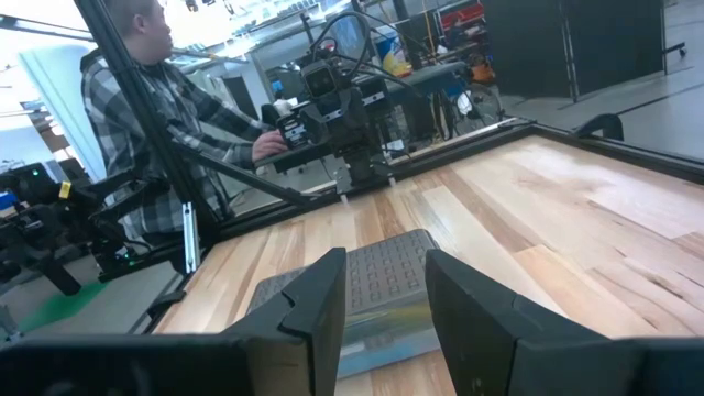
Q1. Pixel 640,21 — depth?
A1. That's 345.5 cm.

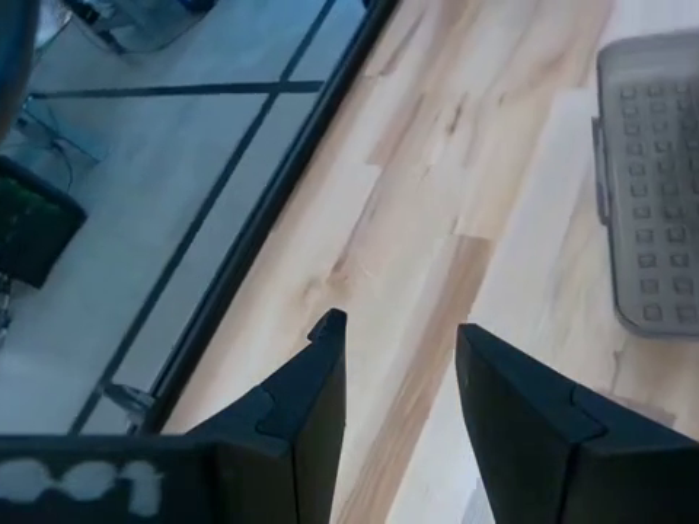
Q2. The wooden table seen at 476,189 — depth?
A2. That's 38.0 cm.

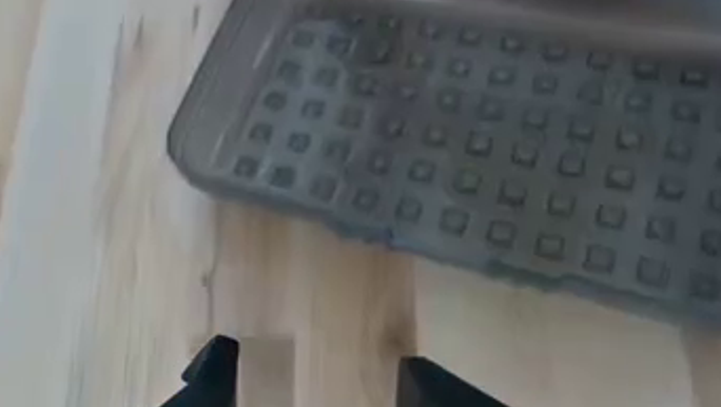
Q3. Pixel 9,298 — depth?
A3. That's 26.2 cm.

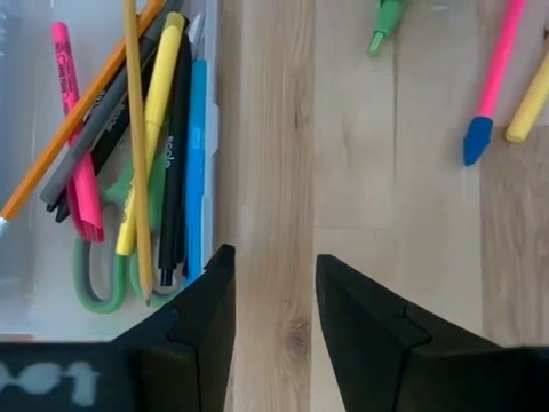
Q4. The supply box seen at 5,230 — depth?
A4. That's 19.0 cm.

